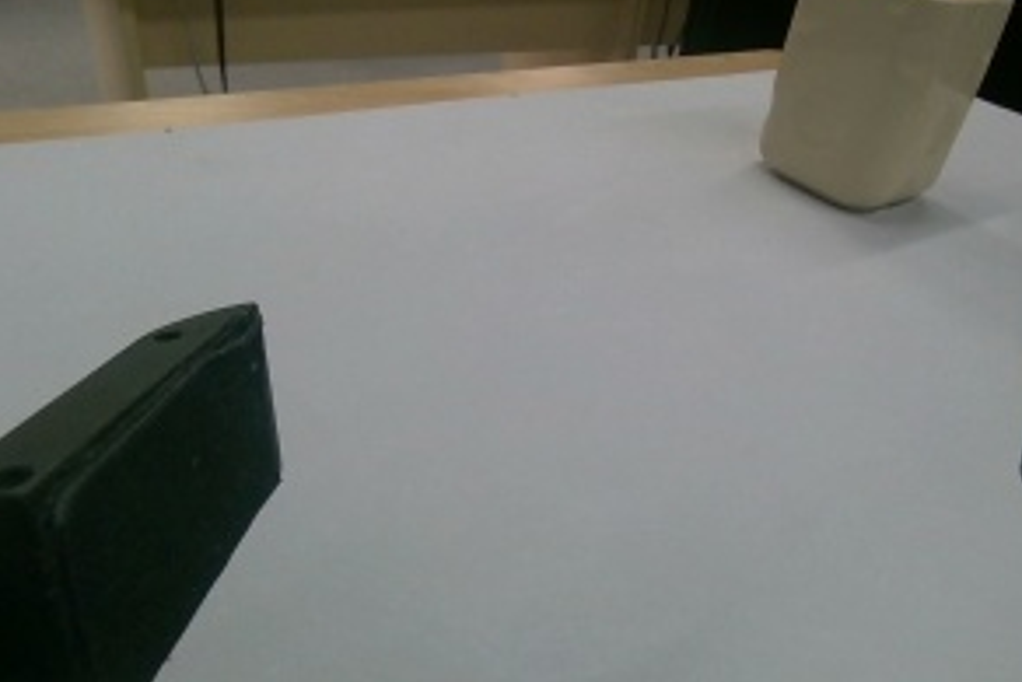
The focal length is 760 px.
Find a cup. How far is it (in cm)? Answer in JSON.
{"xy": [883, 75], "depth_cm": 35.5}
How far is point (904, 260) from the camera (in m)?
0.360
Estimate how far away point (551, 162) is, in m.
0.396
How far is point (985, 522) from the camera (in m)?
0.223
